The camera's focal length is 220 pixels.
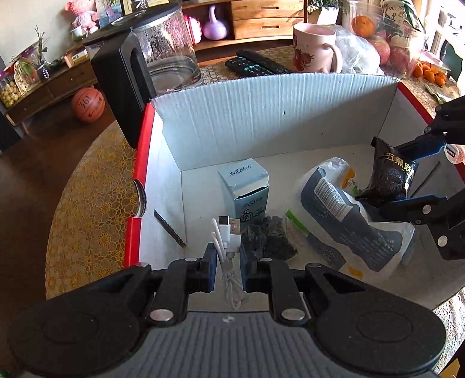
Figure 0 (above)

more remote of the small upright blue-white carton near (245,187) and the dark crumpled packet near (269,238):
the dark crumpled packet
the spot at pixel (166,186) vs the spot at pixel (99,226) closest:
the spot at pixel (166,186)
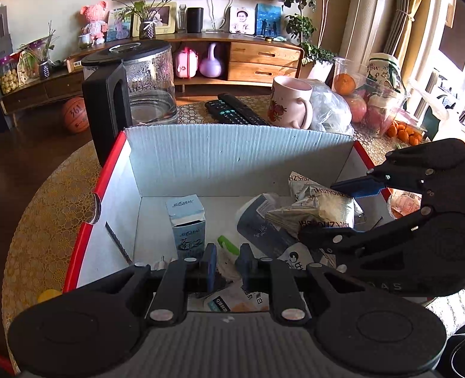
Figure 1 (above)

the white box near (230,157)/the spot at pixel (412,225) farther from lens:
the white box near (230,157)
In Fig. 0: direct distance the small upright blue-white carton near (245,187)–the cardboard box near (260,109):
9.9 cm
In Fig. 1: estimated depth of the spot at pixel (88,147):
36.0 cm
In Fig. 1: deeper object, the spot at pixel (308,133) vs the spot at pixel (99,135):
the spot at pixel (308,133)
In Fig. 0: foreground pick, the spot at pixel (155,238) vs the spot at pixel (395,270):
the spot at pixel (155,238)
